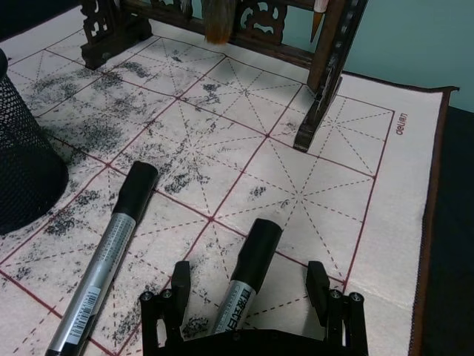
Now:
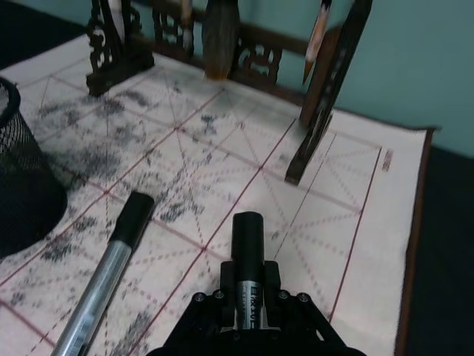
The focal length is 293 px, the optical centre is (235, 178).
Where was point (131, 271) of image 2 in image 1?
[137, 243]
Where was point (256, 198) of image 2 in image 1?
[264, 166]
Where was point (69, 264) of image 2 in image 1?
[73, 238]
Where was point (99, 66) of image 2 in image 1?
[94, 35]
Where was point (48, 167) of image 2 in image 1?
[47, 142]
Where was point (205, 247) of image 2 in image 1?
[212, 217]
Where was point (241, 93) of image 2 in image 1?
[244, 60]
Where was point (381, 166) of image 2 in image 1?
[395, 130]
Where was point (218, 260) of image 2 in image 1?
[226, 231]
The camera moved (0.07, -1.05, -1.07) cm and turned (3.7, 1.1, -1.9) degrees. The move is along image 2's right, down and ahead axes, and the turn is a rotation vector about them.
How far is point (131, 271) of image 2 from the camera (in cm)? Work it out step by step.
In image 1: (137, 243)
Lens distortion: small
With the camera's turn undone = (137, 243) rotated by (-3.7, -1.1, 1.9) degrees = (127, 260)
Shift in y = 260 - 271 = -11 px
Pixels from centre = 260 - 178 = 82 px
Depth = (focal length * move down - pixels from centre * move ahead) / shift = (293 * (-1.05) - 82 * (-1.07)) / (-11) = (-307.65 - (-87.74)) / (-11) = -219.91 / (-11) = 20.0 cm
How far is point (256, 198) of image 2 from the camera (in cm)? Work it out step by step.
In image 1: (264, 166)
Lens distortion: small
With the camera's turn undone = (264, 166) rotated by (-3.7, -1.1, 1.9) degrees = (258, 186)
Shift in y = 186 - 198 = -12 px
Pixels from centre = 186 - 178 = 8 px
Depth = (focal length * move down - pixels from centre * move ahead) / shift = (293 * (-1.05) - 8 * (-1.07)) / (-12) = (-307.65 - (-8.56)) / (-12) = -299.09 / (-12) = 24.9 cm
